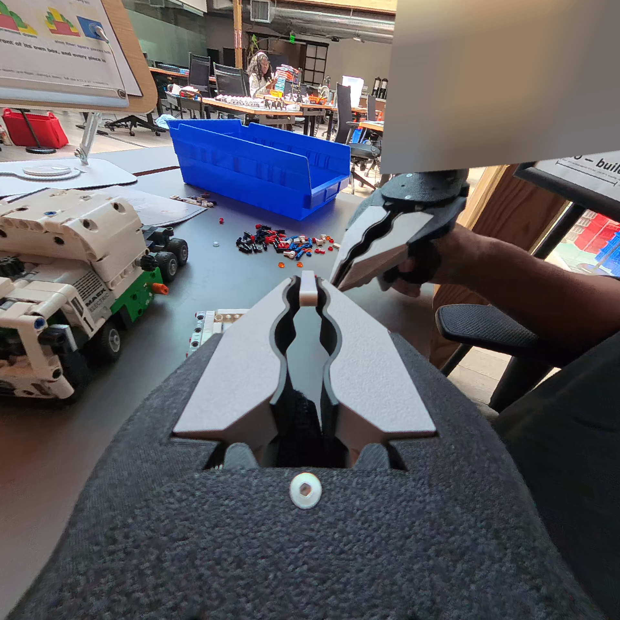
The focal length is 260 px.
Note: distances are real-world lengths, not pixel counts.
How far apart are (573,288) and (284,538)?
38.7cm

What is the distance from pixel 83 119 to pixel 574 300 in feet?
18.614

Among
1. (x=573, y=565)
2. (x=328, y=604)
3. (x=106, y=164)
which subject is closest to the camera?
(x=328, y=604)

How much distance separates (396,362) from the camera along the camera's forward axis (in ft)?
0.275

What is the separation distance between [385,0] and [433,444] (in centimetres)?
771.5

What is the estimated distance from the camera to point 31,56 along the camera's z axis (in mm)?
332

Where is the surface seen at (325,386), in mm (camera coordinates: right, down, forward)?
(5, 22, 77)

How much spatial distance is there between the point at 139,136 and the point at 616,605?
5.414 meters

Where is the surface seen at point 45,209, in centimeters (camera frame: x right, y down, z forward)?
(-16.5, -6.3, 16.2)

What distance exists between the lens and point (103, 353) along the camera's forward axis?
7.24 inches

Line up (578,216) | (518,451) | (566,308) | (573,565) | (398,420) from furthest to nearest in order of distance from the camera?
(578,216), (566,308), (518,451), (573,565), (398,420)

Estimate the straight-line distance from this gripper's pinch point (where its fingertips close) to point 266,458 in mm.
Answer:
109

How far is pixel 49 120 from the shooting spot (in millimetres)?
2734

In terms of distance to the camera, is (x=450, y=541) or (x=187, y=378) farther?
(x=187, y=378)

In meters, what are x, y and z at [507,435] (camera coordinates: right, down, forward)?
(0.204, 0.130, 0.269)

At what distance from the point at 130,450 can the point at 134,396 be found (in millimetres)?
149

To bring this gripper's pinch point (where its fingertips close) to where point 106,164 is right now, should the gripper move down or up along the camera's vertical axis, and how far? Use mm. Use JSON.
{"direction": "up", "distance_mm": 281}

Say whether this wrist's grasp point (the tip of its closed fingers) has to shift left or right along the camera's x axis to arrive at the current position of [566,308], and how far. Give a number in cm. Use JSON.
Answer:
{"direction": "right", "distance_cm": 28.5}

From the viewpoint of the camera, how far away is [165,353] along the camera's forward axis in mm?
212

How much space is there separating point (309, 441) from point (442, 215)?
0.205 meters

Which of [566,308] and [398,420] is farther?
[566,308]

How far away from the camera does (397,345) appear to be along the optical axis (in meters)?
0.091

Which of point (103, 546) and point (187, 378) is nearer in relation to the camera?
point (103, 546)

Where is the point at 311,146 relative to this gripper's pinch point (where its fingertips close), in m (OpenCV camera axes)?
(0.003, -0.341, 0.412)

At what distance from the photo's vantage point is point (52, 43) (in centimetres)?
34.7

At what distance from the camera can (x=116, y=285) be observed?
18.8cm

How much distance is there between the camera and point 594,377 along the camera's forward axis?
213 millimetres
